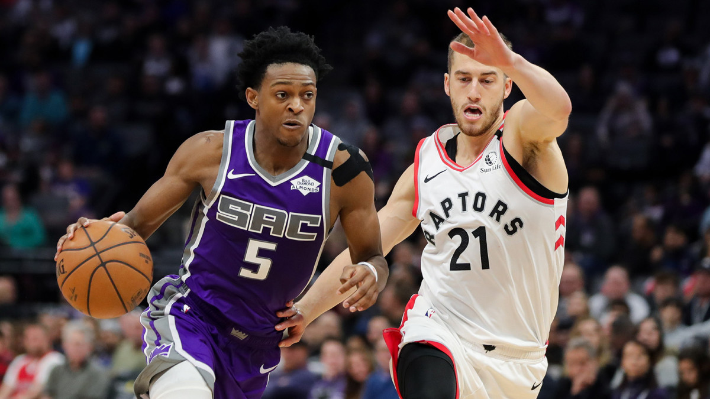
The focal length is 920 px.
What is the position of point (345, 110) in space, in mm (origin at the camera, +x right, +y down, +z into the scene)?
(-167, -1516, 15641)

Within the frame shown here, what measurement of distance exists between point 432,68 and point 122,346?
7.59 meters

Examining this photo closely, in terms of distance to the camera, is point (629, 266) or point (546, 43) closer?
point (629, 266)

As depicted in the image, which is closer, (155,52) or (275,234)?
(275,234)

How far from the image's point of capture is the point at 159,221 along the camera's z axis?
5.35 m

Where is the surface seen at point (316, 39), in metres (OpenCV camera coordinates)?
(-0.75, -3.09, 17.72)

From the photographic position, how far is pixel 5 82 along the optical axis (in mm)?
18016

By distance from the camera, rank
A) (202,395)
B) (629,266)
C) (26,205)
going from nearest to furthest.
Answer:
(202,395)
(629,266)
(26,205)

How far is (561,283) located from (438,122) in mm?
4976

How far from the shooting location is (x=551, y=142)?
502 cm

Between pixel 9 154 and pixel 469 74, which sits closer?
pixel 469 74

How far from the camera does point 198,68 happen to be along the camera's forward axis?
17.0 metres

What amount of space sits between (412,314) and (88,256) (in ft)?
6.11

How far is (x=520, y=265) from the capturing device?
5141mm

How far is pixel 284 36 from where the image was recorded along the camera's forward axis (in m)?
5.36

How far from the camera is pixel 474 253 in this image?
202 inches

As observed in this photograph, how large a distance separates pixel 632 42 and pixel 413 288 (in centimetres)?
742

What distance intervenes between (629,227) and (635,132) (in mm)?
2306

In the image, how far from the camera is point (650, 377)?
8.08 m

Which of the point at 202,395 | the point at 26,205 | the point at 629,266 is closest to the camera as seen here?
the point at 202,395

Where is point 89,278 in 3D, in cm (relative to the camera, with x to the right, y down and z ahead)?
(-145, 43, 499)

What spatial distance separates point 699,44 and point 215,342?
12092 millimetres

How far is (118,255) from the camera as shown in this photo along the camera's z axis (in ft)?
16.5
